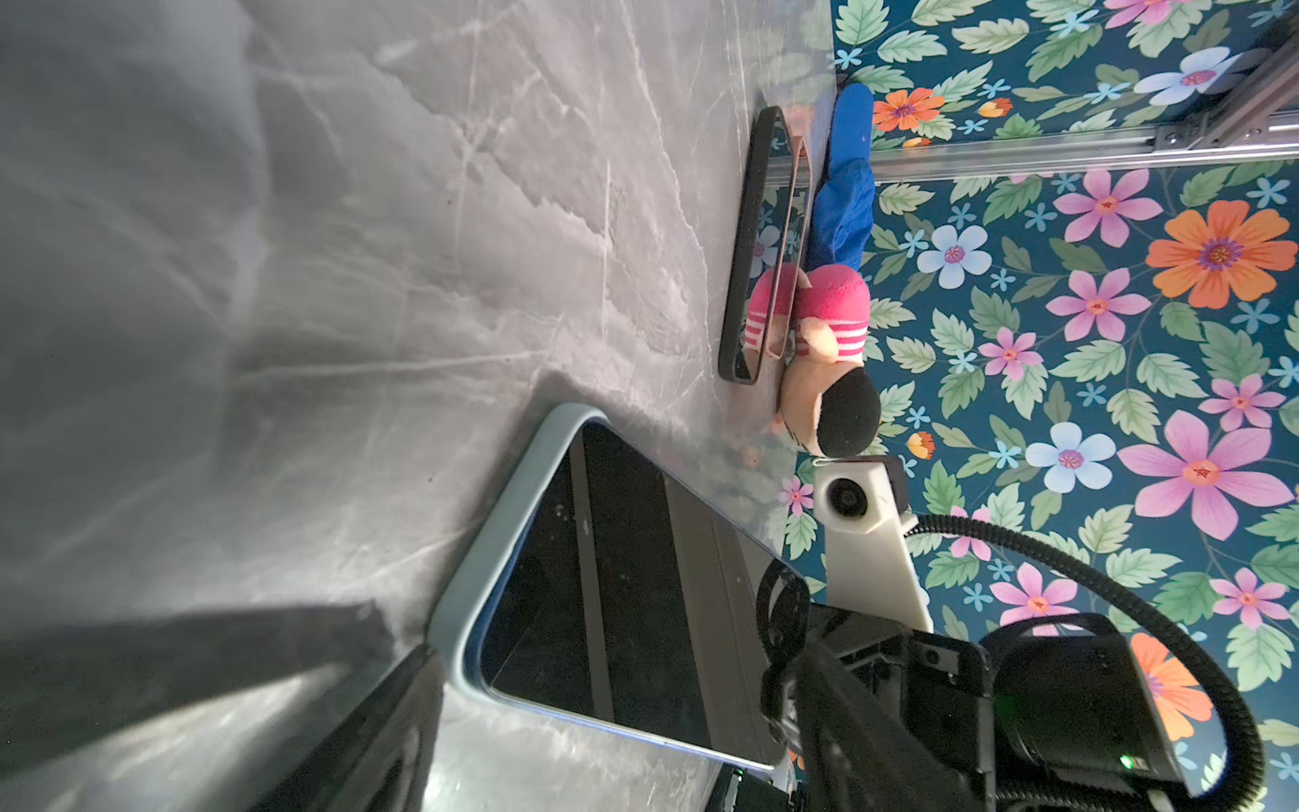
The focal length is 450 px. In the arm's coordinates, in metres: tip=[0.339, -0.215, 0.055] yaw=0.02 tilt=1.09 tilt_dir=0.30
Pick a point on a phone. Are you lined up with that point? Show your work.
Phone: at (597, 618)
Spot straight below the gripper: (517, 629)
Offset right in the picture ≈ 0.024 m
Offset up in the picture ≈ -0.010 m, ignoring height (the point only appears above the landing spot because of the viewpoint)
Picture right, in the arm's axes = (cos(yaw), sin(yaw)) = (cos(0.02), sin(0.02)) = (1.000, 0.020)
Picture up, in the arm's axes = (-sin(yaw), cos(yaw)) = (-0.020, 1.000)
Move = offset right × picture right + offset up × picture up = 0.024 × (1.000, 0.020) + (-0.010) × (-0.020, 1.000) = (0.024, -0.010) m
Goal = tip + move = (0.339, -0.215) + (0.024, -0.010) = (0.363, -0.225) m
Length of the move = √(0.024² + (-0.010)²) = 0.026 m
Lined up (within 0.02 m)? 0.026 ≥ 0.02, so no
